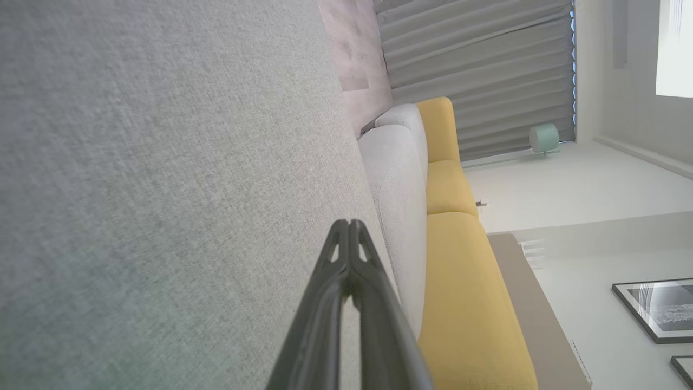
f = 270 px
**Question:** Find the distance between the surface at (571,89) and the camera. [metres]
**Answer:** 2.985 m, roughly.

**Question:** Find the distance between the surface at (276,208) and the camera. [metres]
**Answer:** 0.174 m, roughly.

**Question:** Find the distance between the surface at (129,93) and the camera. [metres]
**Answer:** 0.102 m, roughly.

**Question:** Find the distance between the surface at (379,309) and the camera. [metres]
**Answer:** 0.066 m, roughly.

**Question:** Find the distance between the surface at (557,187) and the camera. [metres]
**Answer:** 2.277 m, roughly.

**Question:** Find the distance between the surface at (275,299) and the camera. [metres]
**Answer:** 0.161 m, roughly.

